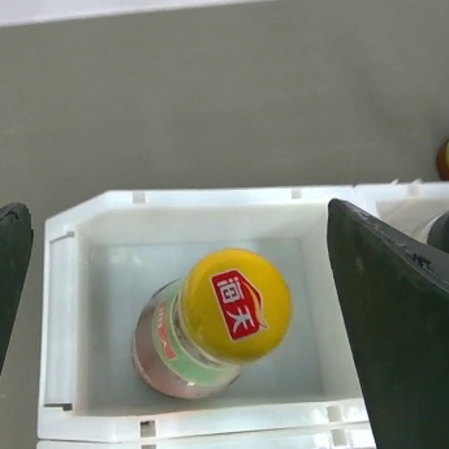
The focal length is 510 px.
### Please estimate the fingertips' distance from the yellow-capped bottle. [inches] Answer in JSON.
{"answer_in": 1.3}

